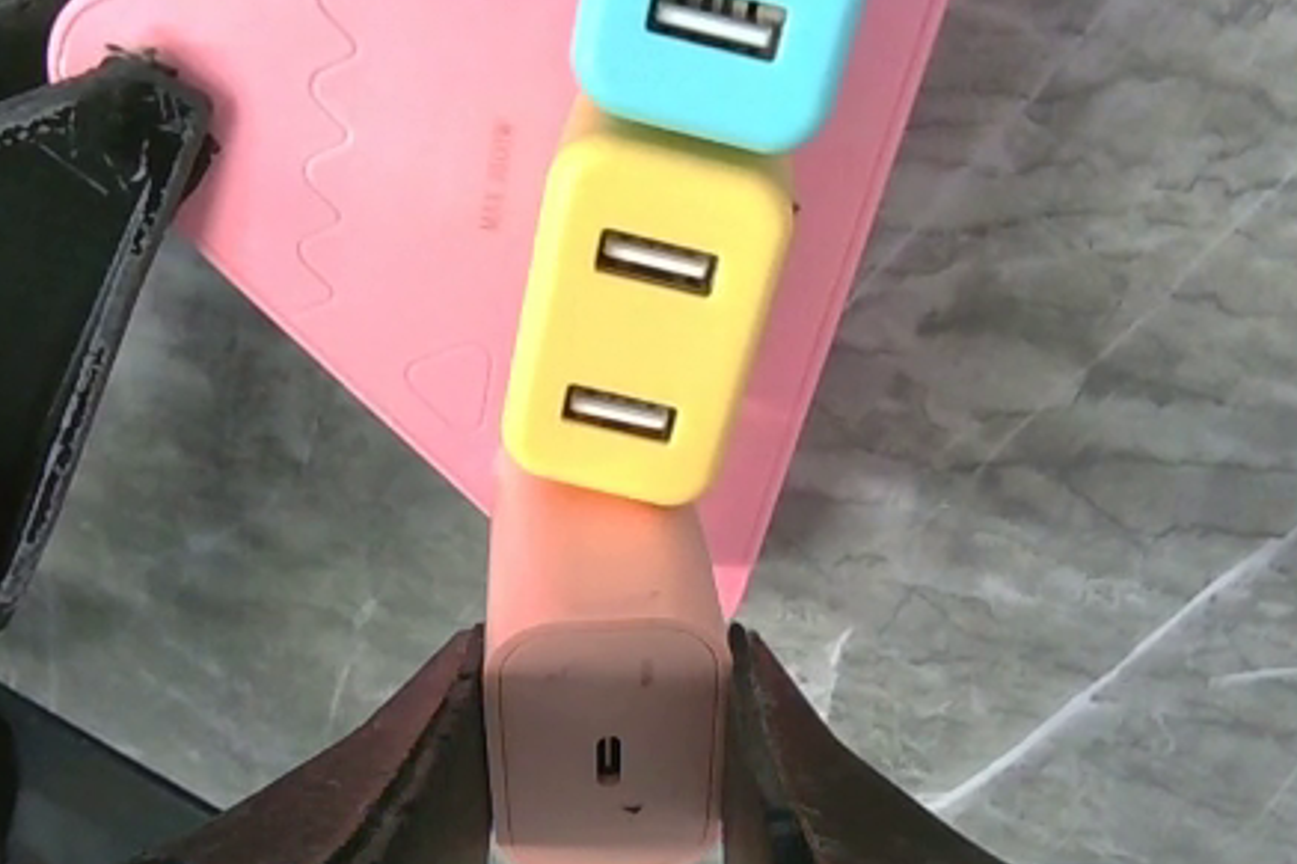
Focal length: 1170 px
Measured across, the yellow plug comes to 1 inch.
